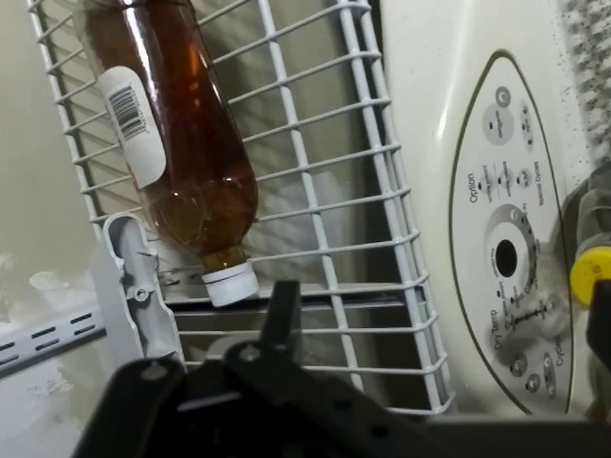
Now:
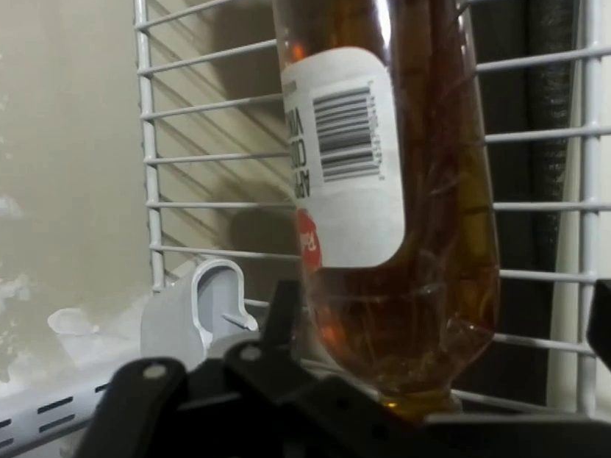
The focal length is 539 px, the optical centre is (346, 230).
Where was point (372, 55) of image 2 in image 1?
[128, 68]
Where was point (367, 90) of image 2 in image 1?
[130, 87]
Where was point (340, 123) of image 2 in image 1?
[123, 107]
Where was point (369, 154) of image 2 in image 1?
[139, 120]
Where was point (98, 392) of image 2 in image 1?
[74, 324]
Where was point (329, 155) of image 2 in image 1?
[123, 125]
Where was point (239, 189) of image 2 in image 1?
hidden
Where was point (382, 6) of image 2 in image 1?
[134, 39]
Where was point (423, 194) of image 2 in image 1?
[175, 136]
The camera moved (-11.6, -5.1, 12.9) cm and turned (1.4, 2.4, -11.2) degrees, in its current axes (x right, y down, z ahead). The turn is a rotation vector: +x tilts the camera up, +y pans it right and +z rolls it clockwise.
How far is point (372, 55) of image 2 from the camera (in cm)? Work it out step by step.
Same point in image 1: (128, 68)
Lens distortion: small
Without the rotation = (128, 68) rotated by (-1.4, -2.4, 11.2) degrees = (138, 38)
Parallax in x = 138 - 372 = -234 px
Pixels from centre = 138 - 346 = -208 px
Depth = (focal length * move right - pixels from centre * move ahead) / parallax = (539 * (-11.6) - (-208) * 12.9) / (-234) = (-6252.4 - (-2683.2)) / (-234) = -3569.2 / (-234) = 15.3 cm
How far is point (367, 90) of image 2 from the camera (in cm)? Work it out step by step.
Same point in image 1: (130, 87)
Lens distortion: small
Without the rotation = (130, 87) rotated by (-1.4, -2.4, 11.2) degrees = (136, 57)
Parallax in x = 136 - 367 = -231 px
Pixels from centre = 136 - 346 = -210 px
Depth = (focal length * move right - pixels from centre * move ahead) / parallax = (539 * (-11.6) - (-210) * 12.9) / (-231) = (-6252.4 - (-2709)) / (-231) = -3543.4 / (-231) = 15.3 cm
